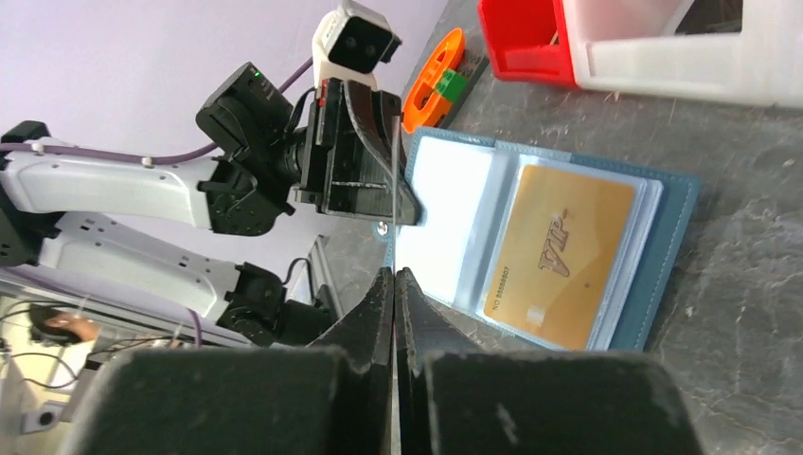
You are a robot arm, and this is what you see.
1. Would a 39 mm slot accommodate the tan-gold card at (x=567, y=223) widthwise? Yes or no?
No.
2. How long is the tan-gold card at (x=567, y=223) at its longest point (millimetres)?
It measures roughly 84 mm.
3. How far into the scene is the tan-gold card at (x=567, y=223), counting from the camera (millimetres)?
About 200 mm from the camera.
